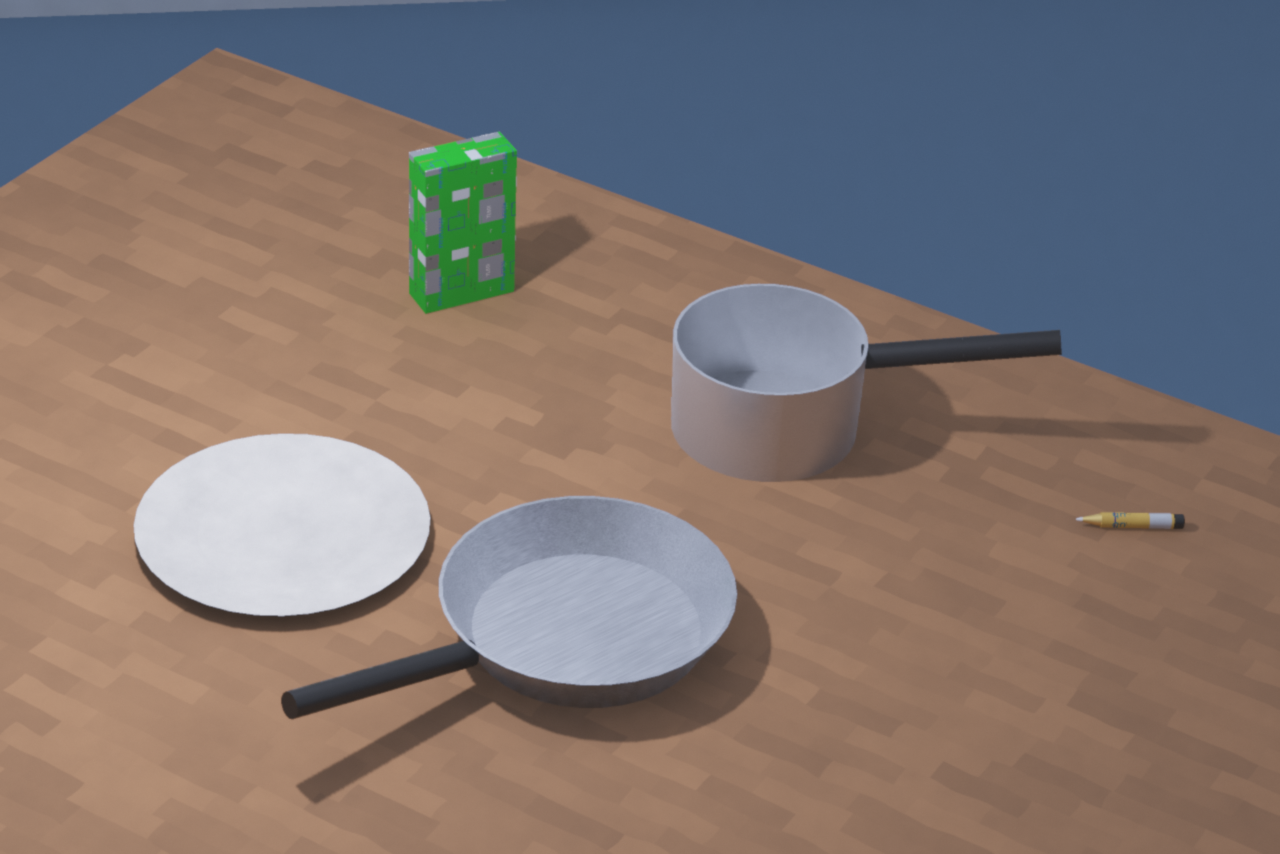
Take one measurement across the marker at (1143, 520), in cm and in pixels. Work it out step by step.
Real size ≈ 9.2 cm
Edge pixels: (1076, 519), (1184, 521)
Size in the image = √((1184 − 1076)² + (521 − 519)²) = 108 px
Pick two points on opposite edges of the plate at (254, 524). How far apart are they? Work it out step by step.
Real size ≈ 24.4 cm
Edge pixels: (134, 524), (428, 524)
Size in the image = 428 − 134 = 294 px
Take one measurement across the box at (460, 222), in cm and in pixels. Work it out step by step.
Real size ≈ 9.9 cm
Edge pixels: (409, 222), (515, 222)
Size in the image = 515 − 409 = 106 px
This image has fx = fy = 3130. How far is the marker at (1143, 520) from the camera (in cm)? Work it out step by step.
Depth = focal length × real size ÷ size in the image = 3130 × 9.2 ÷ 108 = 266.6 cm
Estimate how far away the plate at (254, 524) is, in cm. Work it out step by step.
Depth = focal length × real size ÷ size in the image = 3130 × 24.4 ÷ 294 = 259.8 cm
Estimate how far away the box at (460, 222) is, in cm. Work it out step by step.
Depth = focal length × real size ÷ size in the image = 3130 × 9.9 ÷ 106 = 292.3 cm
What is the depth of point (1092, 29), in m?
4.974
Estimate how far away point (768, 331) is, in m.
2.822
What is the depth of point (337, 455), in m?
2.702
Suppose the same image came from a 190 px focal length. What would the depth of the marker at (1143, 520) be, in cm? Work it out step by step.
Depth = focal length × real size ÷ size in the image = 190 × 9.2 ÷ 108 = 16.2 cm
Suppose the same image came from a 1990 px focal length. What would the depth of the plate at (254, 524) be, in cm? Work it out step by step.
Depth = focal length × real size ÷ size in the image = 1990 × 24.4 ÷ 294 = 165.2 cm
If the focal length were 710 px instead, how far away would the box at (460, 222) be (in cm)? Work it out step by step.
Depth = focal length × real size ÷ size in the image = 710 × 9.9 ÷ 106 = 66.3 cm
